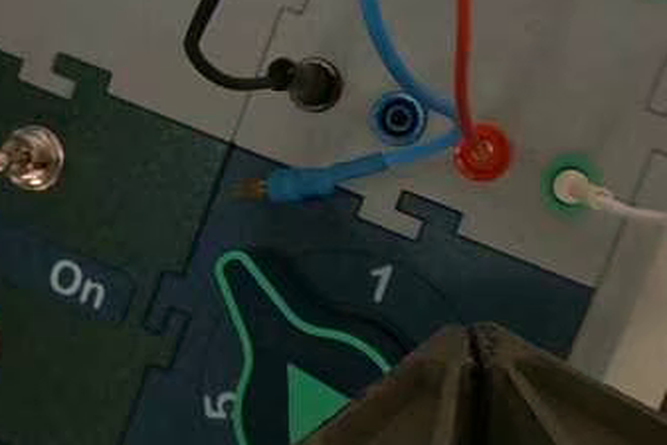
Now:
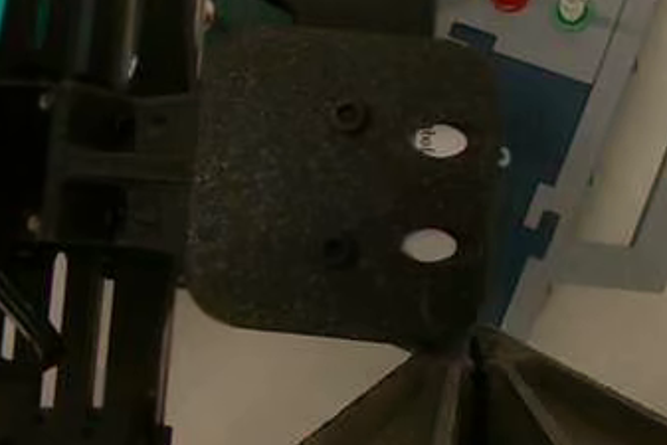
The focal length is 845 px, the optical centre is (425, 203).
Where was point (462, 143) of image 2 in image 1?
moved
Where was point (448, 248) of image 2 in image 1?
out of view
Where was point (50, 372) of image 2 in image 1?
out of view
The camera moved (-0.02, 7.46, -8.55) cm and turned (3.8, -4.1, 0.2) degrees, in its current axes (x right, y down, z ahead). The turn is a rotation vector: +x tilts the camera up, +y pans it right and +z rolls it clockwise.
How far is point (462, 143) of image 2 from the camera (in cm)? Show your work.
Same point in image 1: it moved, so can't triangulate
Depth by eye ≈ 12.5 cm
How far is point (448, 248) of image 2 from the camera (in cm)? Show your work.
Same point in image 1: out of view, so can't triangulate
Depth by eye ≈ 12.5 cm
